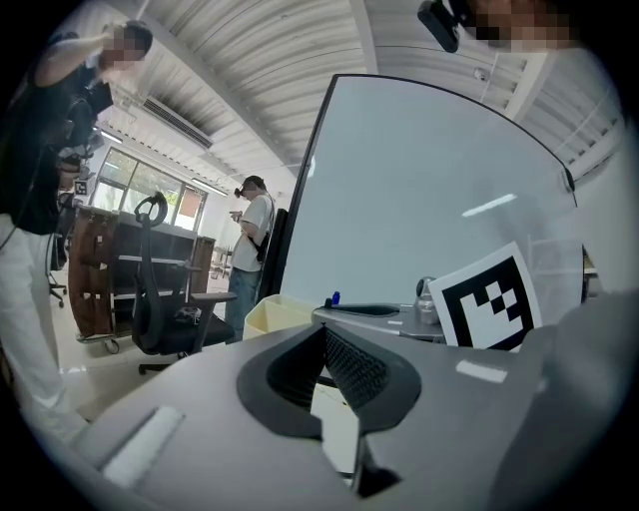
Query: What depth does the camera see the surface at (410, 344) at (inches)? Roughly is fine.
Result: 3 in
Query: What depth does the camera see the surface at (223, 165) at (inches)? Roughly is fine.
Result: 116 in
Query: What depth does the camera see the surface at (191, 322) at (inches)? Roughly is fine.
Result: 26 in
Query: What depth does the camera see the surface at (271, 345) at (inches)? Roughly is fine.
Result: 3 in
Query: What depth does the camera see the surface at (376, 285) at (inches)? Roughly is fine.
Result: 10 in
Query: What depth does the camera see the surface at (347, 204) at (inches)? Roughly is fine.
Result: 11 in
